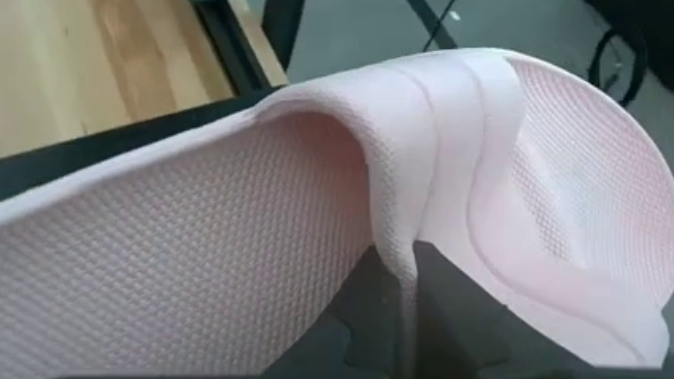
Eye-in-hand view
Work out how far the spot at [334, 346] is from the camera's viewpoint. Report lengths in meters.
0.064 metres.
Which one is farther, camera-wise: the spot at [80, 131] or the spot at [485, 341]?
The spot at [80, 131].
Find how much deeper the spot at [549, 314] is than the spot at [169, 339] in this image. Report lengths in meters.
0.025 metres.
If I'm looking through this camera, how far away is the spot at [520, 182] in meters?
0.147 metres.
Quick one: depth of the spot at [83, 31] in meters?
0.283 metres.
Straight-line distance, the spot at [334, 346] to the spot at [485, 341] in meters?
0.019 metres.
